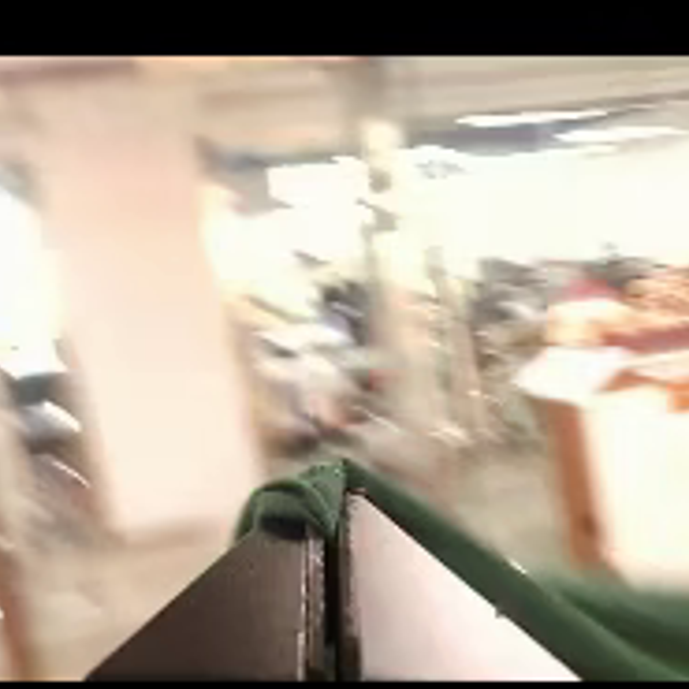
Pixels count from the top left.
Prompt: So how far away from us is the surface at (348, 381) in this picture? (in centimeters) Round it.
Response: 298 centimetres

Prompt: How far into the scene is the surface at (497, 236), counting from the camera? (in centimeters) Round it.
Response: 312 centimetres

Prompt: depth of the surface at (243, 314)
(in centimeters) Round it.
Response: 292 centimetres

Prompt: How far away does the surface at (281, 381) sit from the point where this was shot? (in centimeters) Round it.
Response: 293 centimetres

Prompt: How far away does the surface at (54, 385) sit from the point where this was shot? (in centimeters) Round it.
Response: 274 centimetres

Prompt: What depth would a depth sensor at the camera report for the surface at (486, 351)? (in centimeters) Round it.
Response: 307 centimetres

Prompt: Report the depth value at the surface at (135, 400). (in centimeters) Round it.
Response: 279 centimetres

